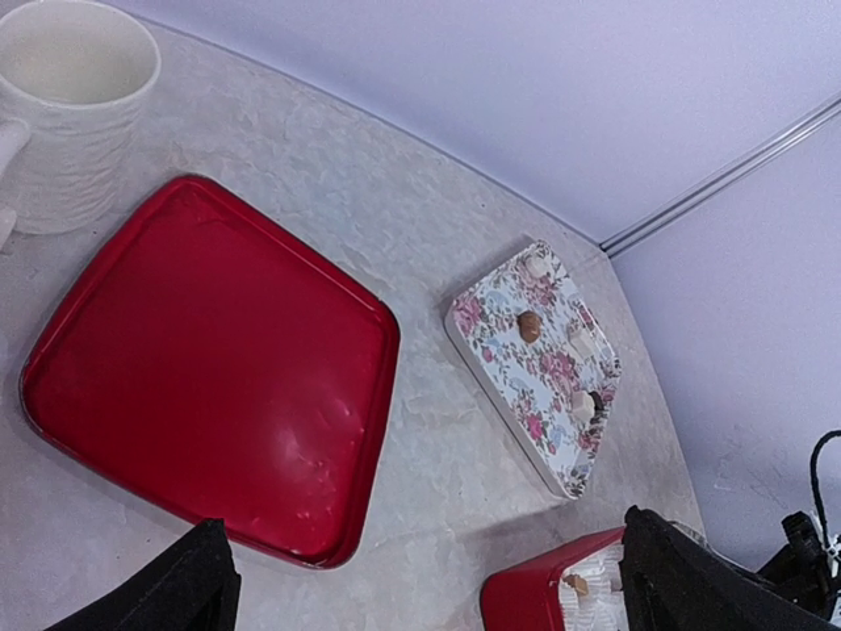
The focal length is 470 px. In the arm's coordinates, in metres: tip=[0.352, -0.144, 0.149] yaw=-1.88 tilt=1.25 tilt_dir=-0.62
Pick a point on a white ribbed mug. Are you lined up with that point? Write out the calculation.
White ribbed mug: pixel (80, 62)
Spot straight below the gripper: (217, 572)
Error right in the image ≈ -0.171 m
Error up in the image ≈ 0.199 m
Image right, in the arm's axes = (cos(yaw), sin(yaw)) = (cos(-1.88), sin(-1.88)) = (-0.304, -0.953)
Image up, in the arm's axes = (-sin(yaw), cos(yaw)) = (0.953, -0.304)
Move = error right × image right + error up × image up = -0.171 × (-0.304, -0.953) + 0.199 × (0.953, -0.304) = (0.242, 0.102) m
Target = tip + move = (0.352, -0.144) + (0.242, 0.102) = (0.594, -0.042) m
Distance to move = √(0.242² + 0.102²) = 0.263 m
Lined up (within 0.02 m)? 0.263 ≥ 0.02, so no
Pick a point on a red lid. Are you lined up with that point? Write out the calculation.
Red lid: pixel (212, 367)
Spot straight below the gripper: (217, 572)
Error right in the image ≈ -0.023 m
Error up in the image ≈ 0.101 m
Image right, in the arm's axes = (cos(yaw), sin(yaw)) = (cos(-1.88), sin(-1.88)) = (-0.304, -0.953)
Image up, in the arm's axes = (-sin(yaw), cos(yaw)) = (0.953, -0.304)
Move = error right × image right + error up × image up = -0.023 × (-0.304, -0.953) + 0.101 × (0.953, -0.304) = (0.103, -0.009) m
Target = tip + move = (0.352, -0.144) + (0.103, -0.009) = (0.455, -0.153) m
Distance to move = √(0.103² + (-0.009)²) = 0.103 m
Lined up (within 0.02 m)? 0.103 ≥ 0.02, so no
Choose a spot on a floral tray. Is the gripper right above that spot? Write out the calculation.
Floral tray: pixel (530, 380)
Spot straight below the gripper: (217, 572)
Error right in the image ≈ 0.261 m
Error up in the image ≈ 0.201 m
Image right, in the arm's axes = (cos(yaw), sin(yaw)) = (cos(-1.88), sin(-1.88)) = (-0.304, -0.953)
Image up, in the arm's axes = (-sin(yaw), cos(yaw)) = (0.953, -0.304)
Move = error right × image right + error up × image up = 0.261 × (-0.304, -0.953) + 0.201 × (0.953, -0.304) = (0.112, -0.310) m
Target = tip + move = (0.352, -0.144) + (0.112, -0.310) = (0.464, -0.454) m
Distance to move = √(0.112² + (-0.310)²) = 0.330 m
Lined up (within 0.02 m)? 0.330 ≥ 0.02, so no
